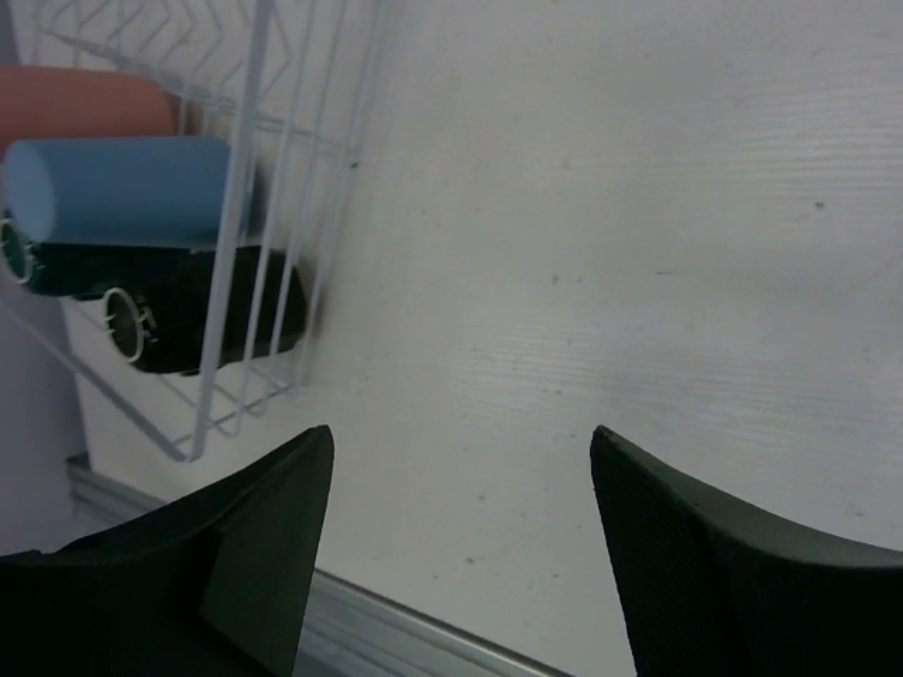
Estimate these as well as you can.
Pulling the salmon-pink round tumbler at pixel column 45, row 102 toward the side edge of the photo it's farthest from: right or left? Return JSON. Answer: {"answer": "right"}
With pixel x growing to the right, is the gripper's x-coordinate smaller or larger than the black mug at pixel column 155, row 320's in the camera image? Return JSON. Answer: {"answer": "larger"}
